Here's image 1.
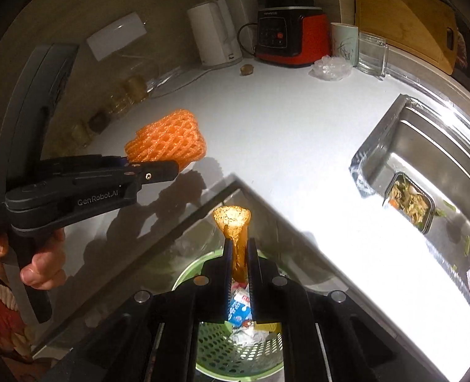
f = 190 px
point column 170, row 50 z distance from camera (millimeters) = 543
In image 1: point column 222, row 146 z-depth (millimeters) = 295
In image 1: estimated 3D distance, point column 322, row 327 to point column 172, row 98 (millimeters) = 576
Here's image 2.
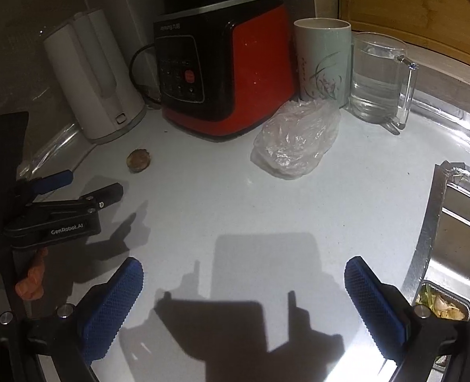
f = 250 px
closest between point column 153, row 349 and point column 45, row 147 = point column 153, row 349
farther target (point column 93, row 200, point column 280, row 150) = point column 280, row 150
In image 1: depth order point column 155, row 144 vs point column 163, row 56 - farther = point column 163, row 56
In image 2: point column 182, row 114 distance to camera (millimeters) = 363
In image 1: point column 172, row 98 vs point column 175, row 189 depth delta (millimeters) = 216
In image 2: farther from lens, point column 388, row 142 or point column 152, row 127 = point column 152, row 127
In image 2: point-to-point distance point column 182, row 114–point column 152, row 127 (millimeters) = 97
